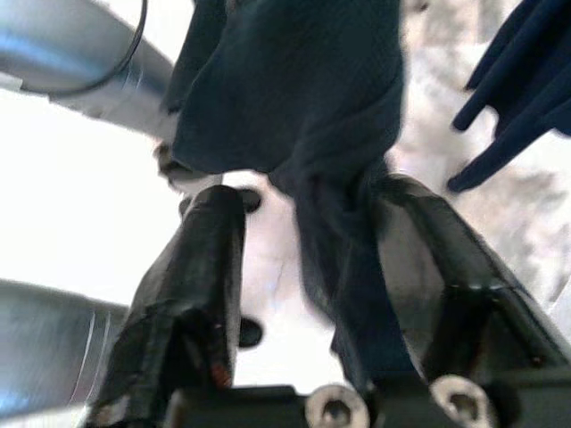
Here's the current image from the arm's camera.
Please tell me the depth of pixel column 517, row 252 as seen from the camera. 74.8 centimeters
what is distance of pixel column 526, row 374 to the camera 6.1 centimeters
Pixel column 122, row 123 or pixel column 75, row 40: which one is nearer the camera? pixel column 75, row 40
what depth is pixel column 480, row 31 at 89.1 centimeters
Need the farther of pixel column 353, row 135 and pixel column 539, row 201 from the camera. pixel column 539, row 201
